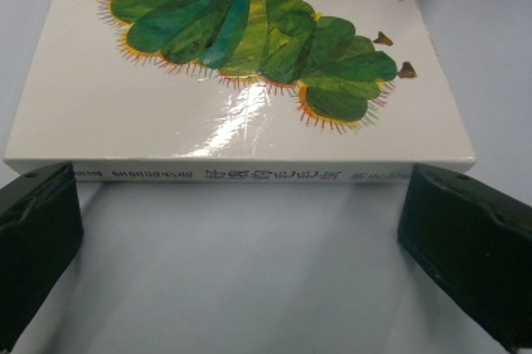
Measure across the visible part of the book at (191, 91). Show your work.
Real size ~ 12.1 cm
Edges: (24, 91), (449, 91)
Size in pixels = 449 - 24 = 425 px
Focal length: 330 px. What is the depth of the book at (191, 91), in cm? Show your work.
Distance from the camera = focal length * real size / size in pixels = 330 * 12.1 / 425 = 9.4 cm
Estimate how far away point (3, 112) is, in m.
0.111
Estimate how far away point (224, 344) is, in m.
0.085
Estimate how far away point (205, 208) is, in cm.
9.9
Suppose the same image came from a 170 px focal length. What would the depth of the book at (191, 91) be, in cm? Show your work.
Distance from the camera = focal length * real size / size in pixels = 170 * 12.1 / 425 = 4.8 cm
